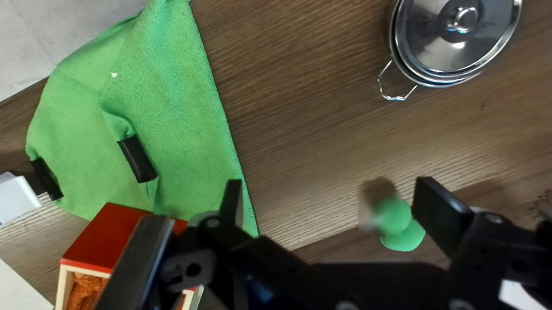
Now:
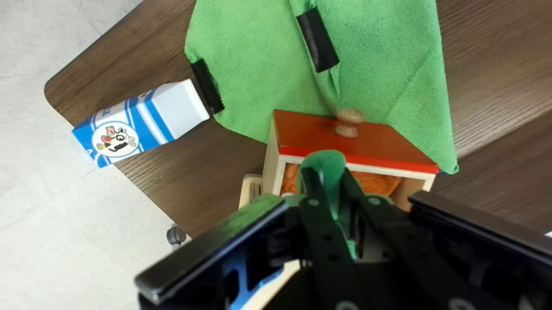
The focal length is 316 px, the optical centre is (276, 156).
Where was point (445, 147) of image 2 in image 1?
hidden
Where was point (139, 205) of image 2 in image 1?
hidden
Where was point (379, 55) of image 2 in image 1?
[193, 174]
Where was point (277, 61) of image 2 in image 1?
[107, 167]
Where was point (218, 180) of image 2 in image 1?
[62, 249]
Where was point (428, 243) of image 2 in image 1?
on the gripper
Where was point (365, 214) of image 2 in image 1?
on the gripper
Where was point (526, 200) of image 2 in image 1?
hidden
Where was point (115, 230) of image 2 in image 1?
hidden
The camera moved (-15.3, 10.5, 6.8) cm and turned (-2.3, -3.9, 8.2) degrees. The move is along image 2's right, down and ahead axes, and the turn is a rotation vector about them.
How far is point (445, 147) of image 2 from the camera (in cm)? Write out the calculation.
Same point in image 1: hidden, so can't triangulate
Estimated depth ≈ 30.5 cm
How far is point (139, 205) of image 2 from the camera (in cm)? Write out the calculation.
Same point in image 1: hidden, so can't triangulate
Estimated depth ≈ 125.0 cm
